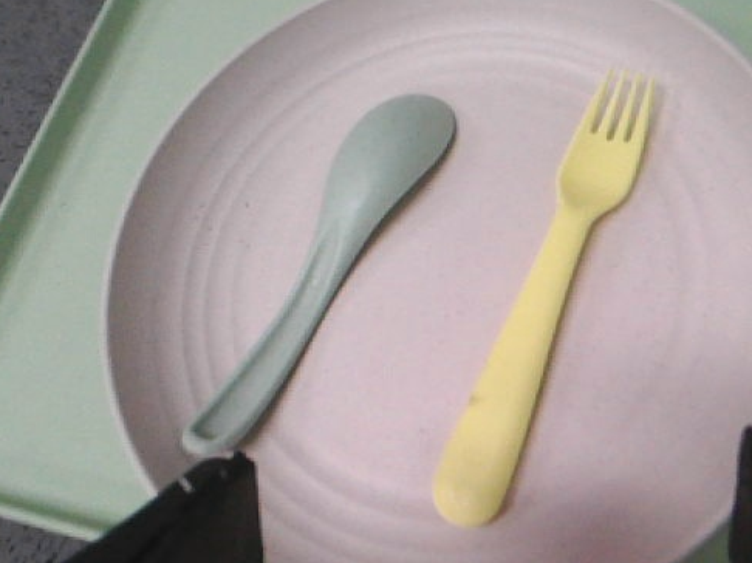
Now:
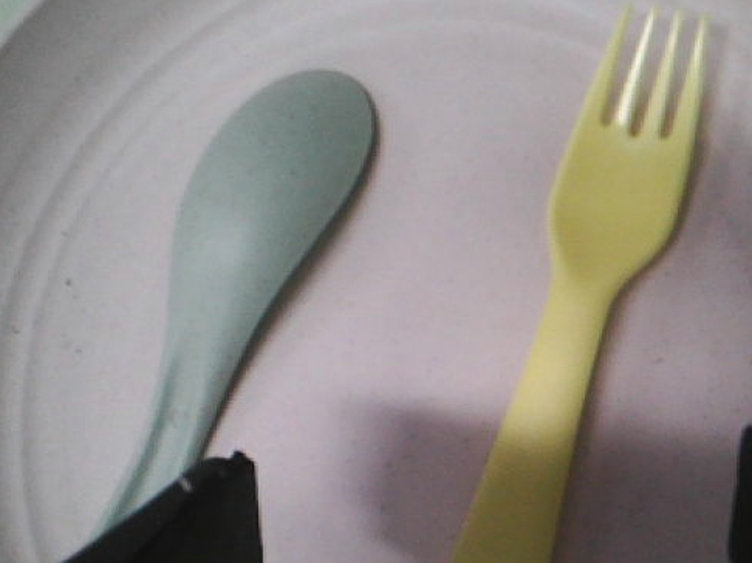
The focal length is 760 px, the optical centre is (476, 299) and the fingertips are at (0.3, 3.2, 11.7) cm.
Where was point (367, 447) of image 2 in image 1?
[435, 306]
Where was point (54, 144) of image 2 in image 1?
[254, 119]
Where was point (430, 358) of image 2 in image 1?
[478, 257]
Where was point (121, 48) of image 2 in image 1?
[304, 69]
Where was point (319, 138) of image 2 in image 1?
[422, 127]
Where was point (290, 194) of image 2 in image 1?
[400, 158]
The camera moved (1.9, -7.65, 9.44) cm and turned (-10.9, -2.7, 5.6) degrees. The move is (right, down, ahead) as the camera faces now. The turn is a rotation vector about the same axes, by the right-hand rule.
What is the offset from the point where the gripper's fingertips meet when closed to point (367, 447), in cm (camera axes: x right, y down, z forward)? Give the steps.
Match in image 1: (435, 306)
Lens distortion: small
Corrected for the turn = (435, 306) rotated by (10.9, 2.7, -5.6) degrees = (464, 162)
Parallax in y = 162 - 447 = -285 px
Pixels from centre = 162 - 299 = -137 px
Depth = (focal length × move down - pixels from centre × move ahead) / parallax = (760 × (-7.65) - (-137) × 9.44) / (-285) = (-5814 - (-1293.28)) / (-285) = -4520.72 / (-285) = 15.9 cm
Right of the camera = (x - centre x) × depth / focal length = (367 - 476) × 15.9 / 760 = -2.3 cm
Down from the camera = (y - centre y) × depth / focal length = (447 - 299) × 15.9 / 760 = 3.1 cm
Offset = (right, down, depth) - fingertips = (-2.3, 3.1, 15.9) - (0.3, 3.2, 11.7) = (-2.6, -0.1, 4.2) cm
Between the fingers? no
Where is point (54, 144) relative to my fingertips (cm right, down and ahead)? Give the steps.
Match in image 1: (254, 119)
Lens distortion: small
Corrected for the turn = (254, 119) rotated by (10.9, 2.7, -5.6) degrees = (255, -16)
Parallax in x = 255 - 54 = 201 px
Pixels from centre = 255 - 476 = -221 px
Depth = (focal length × move right - pixels from centre × move ahead) / parallax = (760 × 1.9 - (-221) × 9.44) / 201 = (1444 - (-2086.24)) / 201 = 3530.24 / 201 = 17.6 cm
Right of the camera ≈ -9.6 cm
Down from the camera ≈ -3.5 cm
Offset = (right, down, depth) - fingertips = (-9.6, -3.5, 17.6) - (0.3, 3.2, 11.7) = (-9.9, -6.7, 5.9) cm
Between the fingers? no
